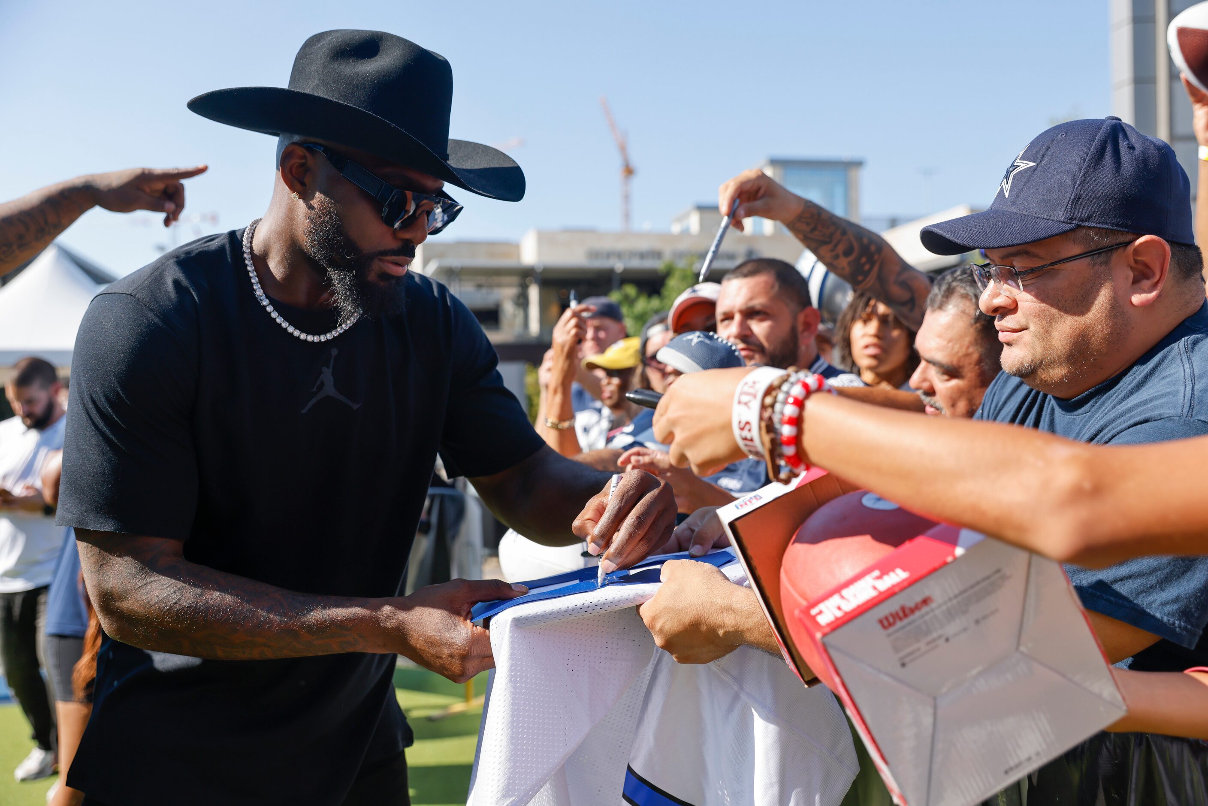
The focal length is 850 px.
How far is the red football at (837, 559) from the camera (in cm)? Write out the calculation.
Edge pixels: (918, 515), (810, 670)
Actual size ~ 31.6 cm
Size in pixels = sqrt((918 - 810)**2 + (670 - 515)**2) = 189 px
Distance from the camera = focal length * actual size / size in pixels = 850 * 31.6 / 189 = 142.1 cm
